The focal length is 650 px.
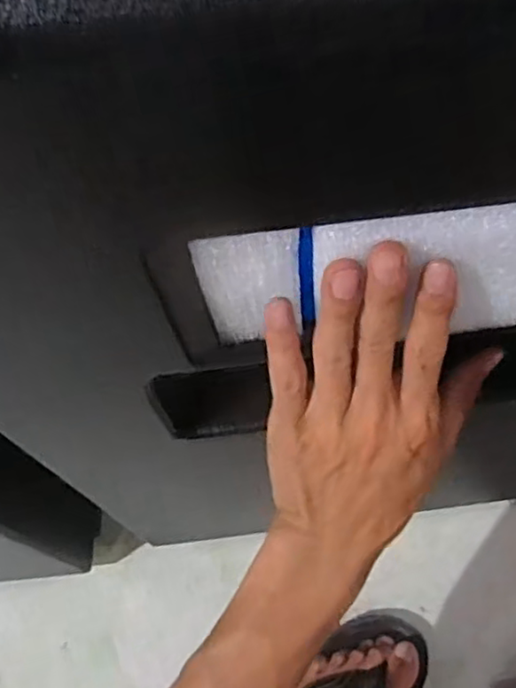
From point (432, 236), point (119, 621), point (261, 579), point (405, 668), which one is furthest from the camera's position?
point (119, 621)

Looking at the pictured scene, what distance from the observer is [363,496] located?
30.0 cm

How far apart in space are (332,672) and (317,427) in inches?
13.86

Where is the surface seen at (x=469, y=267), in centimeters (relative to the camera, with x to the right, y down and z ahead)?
(8.3, -3.0, 24.9)

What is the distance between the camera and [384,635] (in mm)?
570

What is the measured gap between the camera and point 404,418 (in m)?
0.288

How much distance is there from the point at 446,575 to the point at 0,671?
1.415 ft

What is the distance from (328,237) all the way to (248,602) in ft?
0.602

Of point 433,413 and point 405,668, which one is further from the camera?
point 405,668

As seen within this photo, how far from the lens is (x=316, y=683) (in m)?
0.539

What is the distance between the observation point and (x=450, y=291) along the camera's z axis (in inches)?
9.80

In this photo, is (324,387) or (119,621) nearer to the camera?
(324,387)

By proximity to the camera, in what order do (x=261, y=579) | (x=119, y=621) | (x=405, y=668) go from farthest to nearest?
(x=119, y=621)
(x=405, y=668)
(x=261, y=579)

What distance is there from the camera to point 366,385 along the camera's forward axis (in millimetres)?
279

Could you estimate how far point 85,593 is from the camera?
0.634 m

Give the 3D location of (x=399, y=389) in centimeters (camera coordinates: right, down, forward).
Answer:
(6.4, 2.1, 28.7)

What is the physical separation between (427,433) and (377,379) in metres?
0.040

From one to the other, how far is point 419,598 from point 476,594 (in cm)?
5.8

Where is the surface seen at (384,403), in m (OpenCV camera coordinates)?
(0.057, 0.027, 0.282)

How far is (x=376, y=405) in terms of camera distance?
0.924 ft

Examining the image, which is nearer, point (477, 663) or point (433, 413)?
point (433, 413)

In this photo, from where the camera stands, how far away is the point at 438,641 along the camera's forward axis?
1.912 ft

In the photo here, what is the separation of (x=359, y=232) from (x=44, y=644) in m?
0.555
